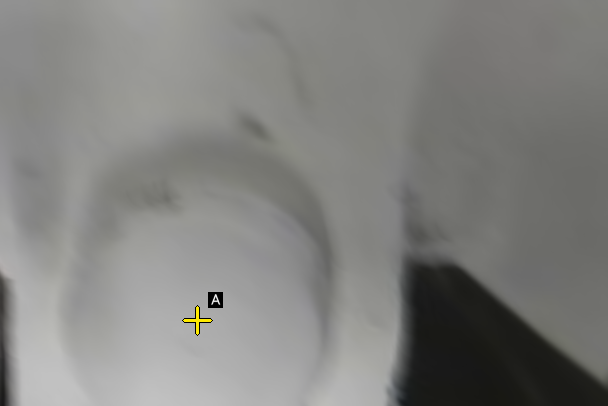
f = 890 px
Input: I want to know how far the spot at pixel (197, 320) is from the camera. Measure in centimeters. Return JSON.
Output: {"estimate_cm": 12.6}
